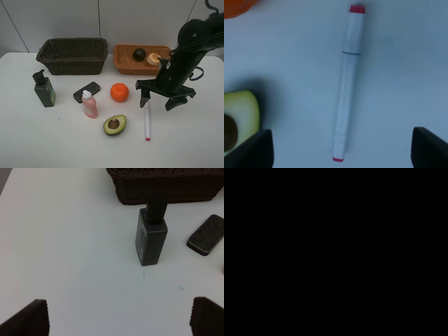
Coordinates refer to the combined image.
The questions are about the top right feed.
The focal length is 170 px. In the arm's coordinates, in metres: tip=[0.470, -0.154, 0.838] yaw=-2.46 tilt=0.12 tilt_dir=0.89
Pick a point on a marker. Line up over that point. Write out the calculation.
Marker: pixel (347, 84)
Spot straight below the gripper: (347, 93)
Error right in the image ≈ -0.001 m
Error up in the image ≈ 0.010 m
Image right, in the arm's axes = (cos(yaw), sin(yaw)) = (cos(-2.46), sin(-2.46)) = (-0.777, -0.630)
Image up, in the arm's axes = (-sin(yaw), cos(yaw)) = (0.630, -0.777)
Move = error right · image right + error up · image up = -0.001 · (-0.777, -0.630) + 0.010 · (0.630, -0.777) = (0.007, -0.007) m
Target = tip + move = (0.470, -0.154) + (0.007, -0.007) = (0.477, -0.161) m
Distance to move = √(0.007² + (-0.007)²) = 0.010 m
Lined up before the move (within 0.02 m)? 0.010 < 0.02, so yes
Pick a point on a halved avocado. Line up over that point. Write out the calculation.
Halved avocado: pixel (239, 116)
Spot straight below the gripper: (347, 93)
Error right in the image ≈ -0.105 m
Error up in the image ≈ -0.023 m
Image right, in the arm's axes = (cos(yaw), sin(yaw)) = (cos(-2.46), sin(-2.46)) = (-0.777, -0.630)
Image up, in the arm's axes = (-sin(yaw), cos(yaw)) = (0.630, -0.777)
Move = error right · image right + error up · image up = -0.105 · (-0.777, -0.630) + (-0.023) · (0.630, -0.777) = (0.067, 0.084) m
Target = tip + move = (0.470, -0.154) + (0.067, 0.084) = (0.537, -0.070) m
Distance to move = √(0.067² + 0.084²) = 0.107 m
Lined up before the move (within 0.02 m)? 0.107 ≥ 0.02, so no
